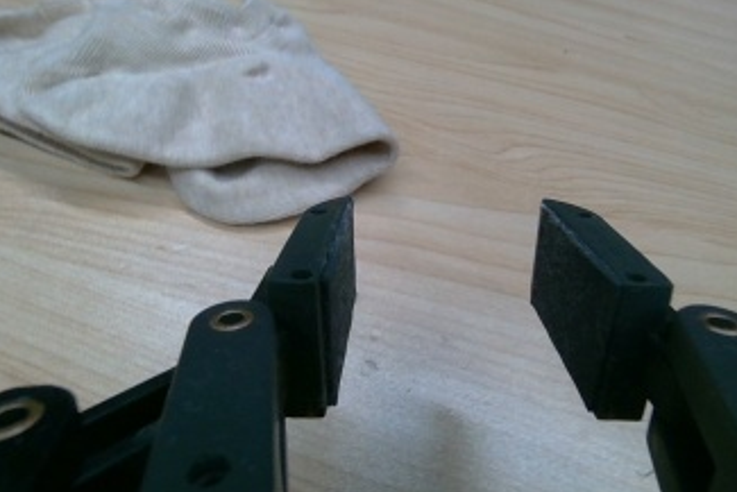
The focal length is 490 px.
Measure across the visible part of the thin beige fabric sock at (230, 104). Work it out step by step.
True size: about 15.0 cm
Edges: (6, 11), (385, 169)
Apparent size = sqrt((385 - 6)^2 + (169 - 11)^2) = 411 px
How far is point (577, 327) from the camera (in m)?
0.084
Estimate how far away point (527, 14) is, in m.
0.291
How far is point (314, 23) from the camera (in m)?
0.245
